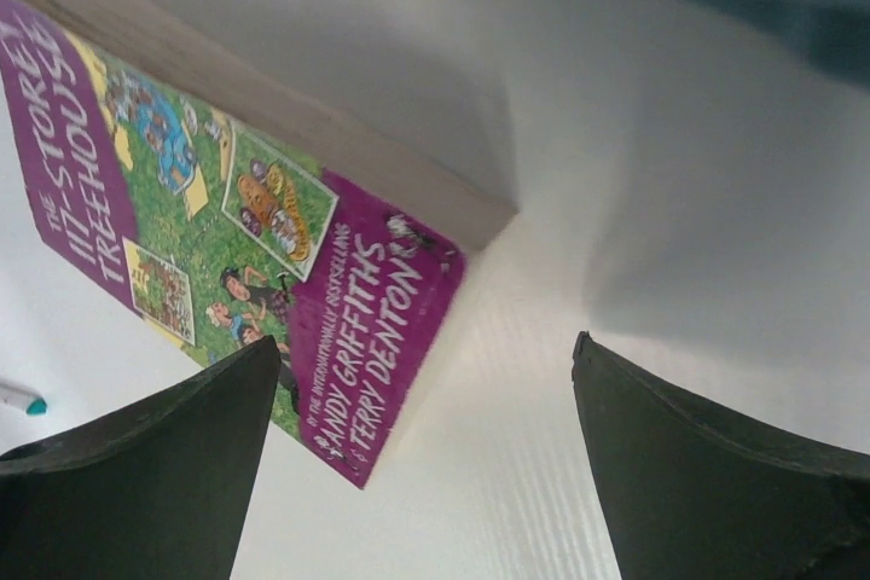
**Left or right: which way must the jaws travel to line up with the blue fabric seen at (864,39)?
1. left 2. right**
2

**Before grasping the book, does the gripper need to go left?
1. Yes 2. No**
1

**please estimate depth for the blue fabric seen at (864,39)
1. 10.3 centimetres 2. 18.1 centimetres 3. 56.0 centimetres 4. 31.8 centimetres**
1

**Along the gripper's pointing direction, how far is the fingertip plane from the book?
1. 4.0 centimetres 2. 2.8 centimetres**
1

